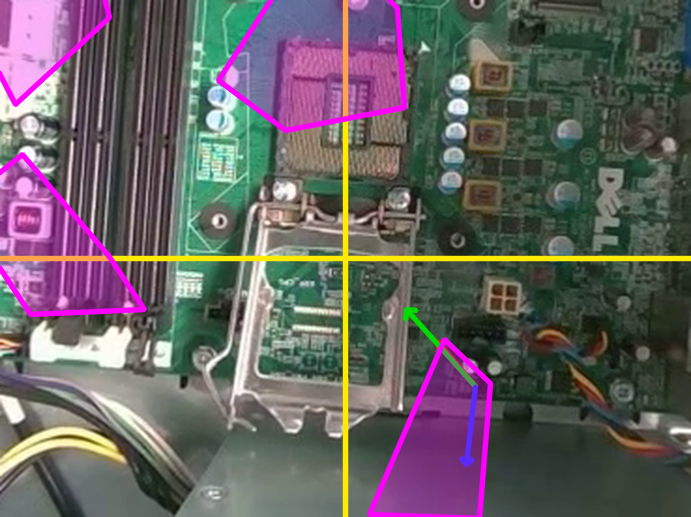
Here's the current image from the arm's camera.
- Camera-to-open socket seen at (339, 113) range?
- ~8.9 in
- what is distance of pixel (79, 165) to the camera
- ~9.1 in
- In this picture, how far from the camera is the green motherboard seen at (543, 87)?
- ~8.9 in
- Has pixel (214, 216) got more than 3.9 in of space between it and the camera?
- yes
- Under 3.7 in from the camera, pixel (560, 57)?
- no
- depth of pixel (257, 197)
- ~9.2 in
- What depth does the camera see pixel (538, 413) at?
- ~9.6 in
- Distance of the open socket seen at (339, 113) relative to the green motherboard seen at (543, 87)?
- ~2.5 in
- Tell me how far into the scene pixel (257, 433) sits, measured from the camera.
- ~8.4 in
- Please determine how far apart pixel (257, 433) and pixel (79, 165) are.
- ~3.8 in
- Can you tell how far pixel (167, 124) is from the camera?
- ~9.0 in
